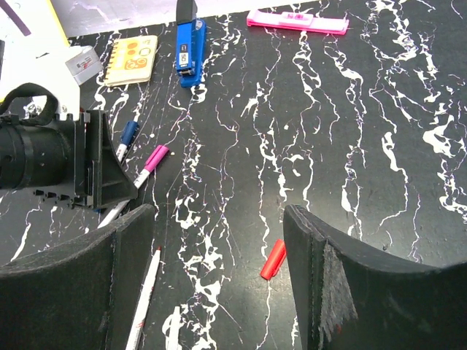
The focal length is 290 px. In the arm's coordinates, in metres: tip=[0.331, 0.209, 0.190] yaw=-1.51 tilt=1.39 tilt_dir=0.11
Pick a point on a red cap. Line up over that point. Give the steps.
Red cap: pixel (278, 254)
Spot straight below the gripper: (260, 270)
Gap right in the picture ≈ 0.019 m
Gap up in the picture ≈ 0.014 m
Picture right, in the arm's axes = (cos(yaw), sin(yaw)) = (cos(-1.51), sin(-1.51)) = (0.061, -0.998)
Picture up, in the arm's axes = (-sin(yaw), cos(yaw)) = (0.998, 0.061)
Move = gap right * picture right + gap up * picture up = 0.019 * (0.061, -0.998) + 0.014 * (0.998, 0.061) = (0.015, -0.018) m
Goal = tip + move = (0.331, 0.209) + (0.015, -0.018) = (0.346, 0.191) m
Length of the move = sqrt(0.015^2 + (-0.018)^2) = 0.023 m
Lined up before the move (within 0.02 m)? 0.023 >= 0.02, so no
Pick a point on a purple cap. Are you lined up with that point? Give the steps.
Purple cap: pixel (161, 151)
Spot straight below the gripper: (260, 270)
Gap right in the picture ≈ -0.124 m
Gap up in the picture ≈ 0.159 m
Picture right, in the arm's axes = (cos(yaw), sin(yaw)) = (cos(-1.51), sin(-1.51)) = (0.061, -0.998)
Picture up, in the arm's axes = (-sin(yaw), cos(yaw)) = (0.998, 0.061)
Move = gap right * picture right + gap up * picture up = -0.124 * (0.061, -0.998) + 0.159 * (0.998, 0.061) = (0.151, 0.133) m
Goal = tip + move = (0.331, 0.209) + (0.151, 0.133) = (0.482, 0.342) m
Length of the move = sqrt(0.151^2 + 0.133^2) = 0.201 m
Lined up (within 0.02 m)? 0.201 >= 0.02, so no
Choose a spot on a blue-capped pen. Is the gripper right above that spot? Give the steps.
Blue-capped pen: pixel (130, 127)
Spot straight below the gripper: (260, 270)
Gap right in the picture ≈ -0.176 m
Gap up in the picture ≈ 0.204 m
Picture right, in the arm's axes = (cos(yaw), sin(yaw)) = (cos(-1.51), sin(-1.51)) = (0.061, -0.998)
Picture up, in the arm's axes = (-sin(yaw), cos(yaw)) = (0.998, 0.061)
Move = gap right * picture right + gap up * picture up = -0.176 * (0.061, -0.998) + 0.204 * (0.998, 0.061) = (0.193, 0.188) m
Goal = tip + move = (0.331, 0.209) + (0.193, 0.188) = (0.524, 0.397) m
Length of the move = sqrt(0.193^2 + 0.188^2) = 0.269 m
Lined up (within 0.02 m)? 0.269 >= 0.02, so no
